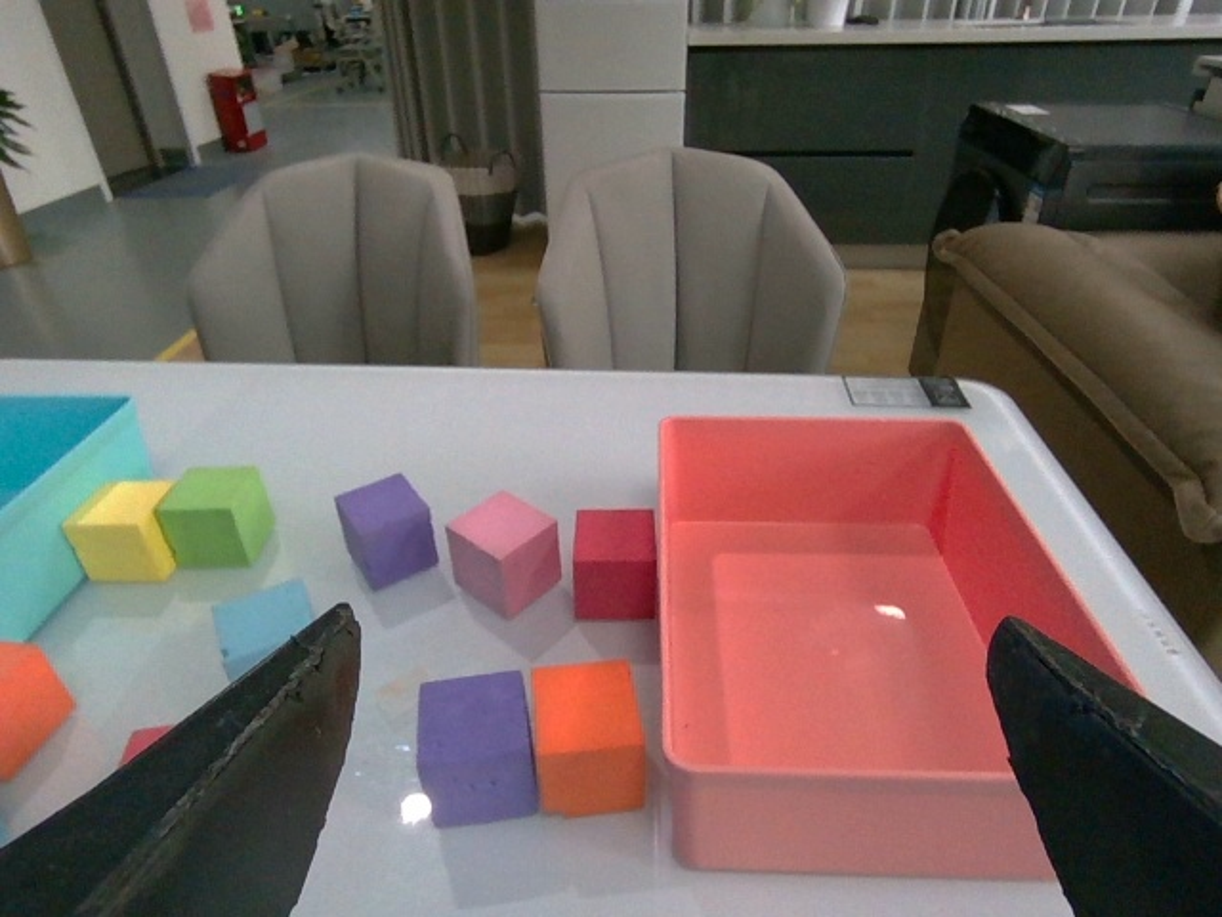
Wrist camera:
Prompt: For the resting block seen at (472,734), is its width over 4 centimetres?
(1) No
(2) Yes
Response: (2)

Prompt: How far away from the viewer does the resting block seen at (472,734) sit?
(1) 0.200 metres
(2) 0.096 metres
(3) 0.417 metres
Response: (3)

